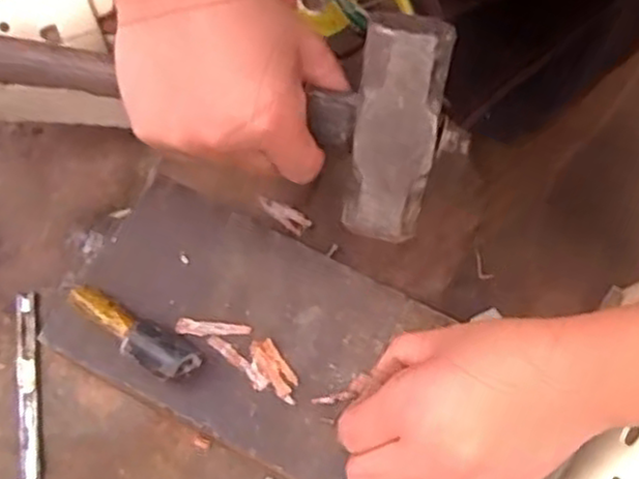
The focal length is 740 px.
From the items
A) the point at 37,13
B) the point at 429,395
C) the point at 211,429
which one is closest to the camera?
the point at 429,395

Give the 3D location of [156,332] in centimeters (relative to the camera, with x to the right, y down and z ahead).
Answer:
(-8.3, 4.9, 39.9)

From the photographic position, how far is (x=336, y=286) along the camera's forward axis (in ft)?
1.417

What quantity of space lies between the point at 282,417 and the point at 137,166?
0.746 ft

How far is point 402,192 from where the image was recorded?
1.208ft

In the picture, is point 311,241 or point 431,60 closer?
point 431,60

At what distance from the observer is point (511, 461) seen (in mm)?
320

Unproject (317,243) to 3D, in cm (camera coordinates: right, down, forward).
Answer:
(0.0, 0.3, 51.0)

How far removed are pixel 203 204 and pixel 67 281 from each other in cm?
11.5

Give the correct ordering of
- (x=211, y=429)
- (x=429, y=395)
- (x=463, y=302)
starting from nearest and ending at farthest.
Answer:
(x=429, y=395) < (x=211, y=429) < (x=463, y=302)

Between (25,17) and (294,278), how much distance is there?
21.2 centimetres

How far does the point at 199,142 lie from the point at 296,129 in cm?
4.4

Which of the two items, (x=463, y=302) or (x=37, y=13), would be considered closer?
(x=37, y=13)

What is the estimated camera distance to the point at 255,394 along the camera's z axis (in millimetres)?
405

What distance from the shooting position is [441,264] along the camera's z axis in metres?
0.505

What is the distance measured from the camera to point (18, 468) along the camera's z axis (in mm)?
450

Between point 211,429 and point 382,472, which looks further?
point 211,429

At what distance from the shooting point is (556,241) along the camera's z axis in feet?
1.673

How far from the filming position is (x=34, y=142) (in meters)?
0.545

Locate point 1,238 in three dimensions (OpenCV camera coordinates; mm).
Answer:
(-204, 0, 510)

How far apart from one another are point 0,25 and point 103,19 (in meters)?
0.054

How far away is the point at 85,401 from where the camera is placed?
0.468 meters

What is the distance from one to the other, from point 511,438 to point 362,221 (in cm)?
13.0
